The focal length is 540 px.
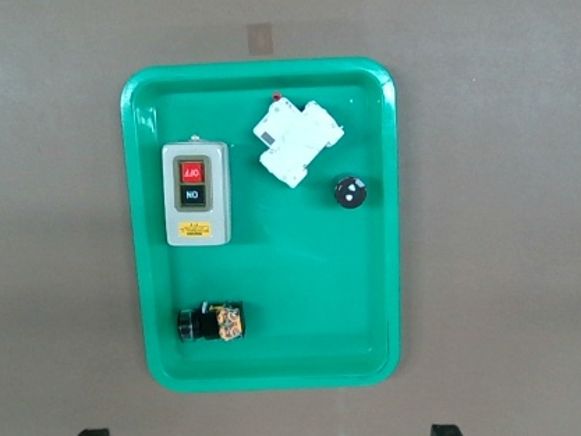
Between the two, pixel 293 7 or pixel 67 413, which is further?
pixel 67 413

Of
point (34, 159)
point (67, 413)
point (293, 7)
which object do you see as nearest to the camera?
point (293, 7)

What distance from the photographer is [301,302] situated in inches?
22.67

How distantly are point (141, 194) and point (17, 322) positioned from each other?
0.21 meters

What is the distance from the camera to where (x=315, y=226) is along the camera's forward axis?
561 mm

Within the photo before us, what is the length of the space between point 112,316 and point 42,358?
0.312 feet

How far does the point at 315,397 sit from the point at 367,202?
0.23m

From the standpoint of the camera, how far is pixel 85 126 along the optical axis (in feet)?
1.82

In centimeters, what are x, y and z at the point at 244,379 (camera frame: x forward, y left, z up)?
(56.8, 4.8, -17.1)

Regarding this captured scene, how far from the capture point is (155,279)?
550mm

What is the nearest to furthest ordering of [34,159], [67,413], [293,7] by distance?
1. [293,7]
2. [34,159]
3. [67,413]

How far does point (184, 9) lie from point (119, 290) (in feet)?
0.97

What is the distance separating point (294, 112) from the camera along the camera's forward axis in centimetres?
51.3

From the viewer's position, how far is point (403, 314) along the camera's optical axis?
575 mm

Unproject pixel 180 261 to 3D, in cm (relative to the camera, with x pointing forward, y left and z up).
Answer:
(57.3, 11.6, -4.6)

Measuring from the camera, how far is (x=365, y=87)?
20.71 inches

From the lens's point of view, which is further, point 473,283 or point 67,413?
point 67,413

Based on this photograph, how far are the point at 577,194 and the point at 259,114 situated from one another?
1.103 ft

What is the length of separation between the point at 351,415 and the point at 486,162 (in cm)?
31.2

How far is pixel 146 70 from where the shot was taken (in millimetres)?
521

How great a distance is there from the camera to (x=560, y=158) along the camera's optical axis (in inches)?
21.33

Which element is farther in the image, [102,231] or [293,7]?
[102,231]

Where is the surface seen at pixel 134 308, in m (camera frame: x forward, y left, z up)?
(0.585, 0.168, -0.098)
